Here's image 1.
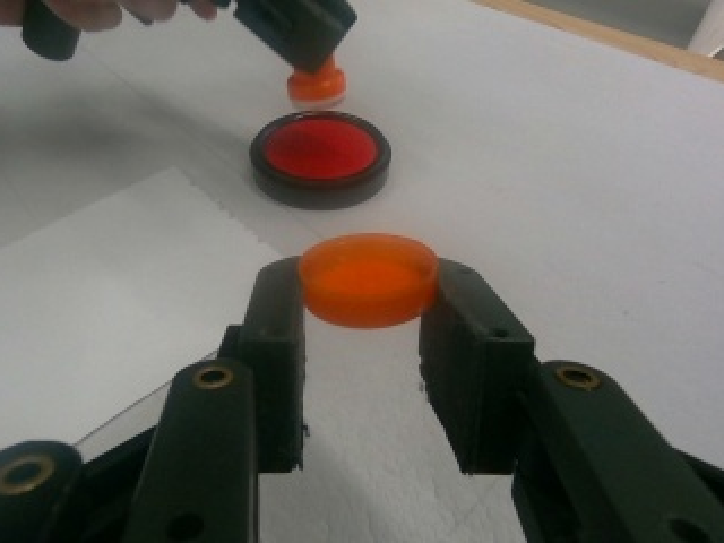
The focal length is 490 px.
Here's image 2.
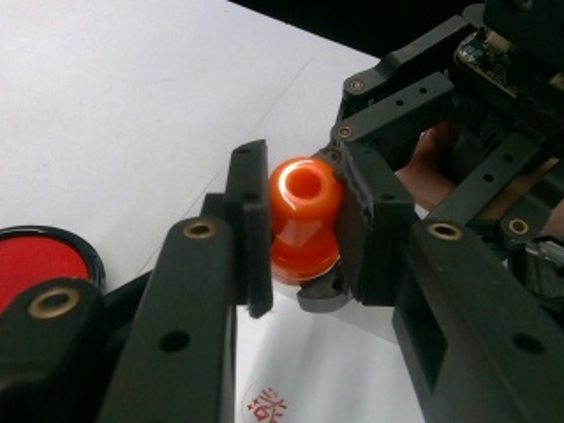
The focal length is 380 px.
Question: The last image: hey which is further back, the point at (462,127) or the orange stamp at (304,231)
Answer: point at (462,127)

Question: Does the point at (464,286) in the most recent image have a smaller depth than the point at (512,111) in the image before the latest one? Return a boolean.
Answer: true

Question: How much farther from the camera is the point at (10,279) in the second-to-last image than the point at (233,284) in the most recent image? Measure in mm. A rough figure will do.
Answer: 117

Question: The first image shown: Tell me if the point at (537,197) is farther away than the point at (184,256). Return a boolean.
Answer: true

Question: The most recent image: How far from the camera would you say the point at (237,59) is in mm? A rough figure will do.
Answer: 363

